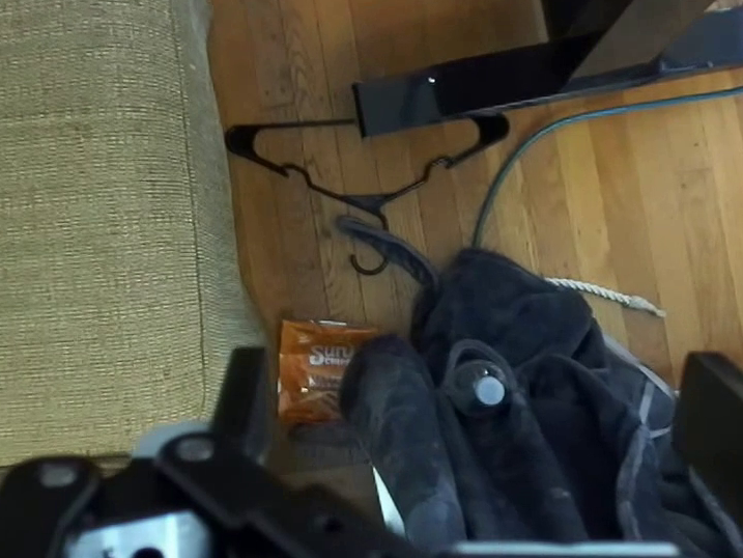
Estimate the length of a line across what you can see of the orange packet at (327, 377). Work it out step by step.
Real size ≈ 14.1 cm
Edge pixels: (326, 421), (329, 322)
Apparent size = sqrt((329 - 326)^2 + (421 - 322)^2) = 99 px
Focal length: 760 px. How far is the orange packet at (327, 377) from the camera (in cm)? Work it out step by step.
Distance from the camera = focal length * real size / apparent size = 760 * 14.1 / 99 = 108.2 cm
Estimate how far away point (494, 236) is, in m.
1.091
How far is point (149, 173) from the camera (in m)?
0.649
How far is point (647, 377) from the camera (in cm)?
95.6
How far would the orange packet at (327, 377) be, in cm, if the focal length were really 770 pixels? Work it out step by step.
Distance from the camera = focal length * real size / apparent size = 770 * 14.1 / 99 = 109.7 cm
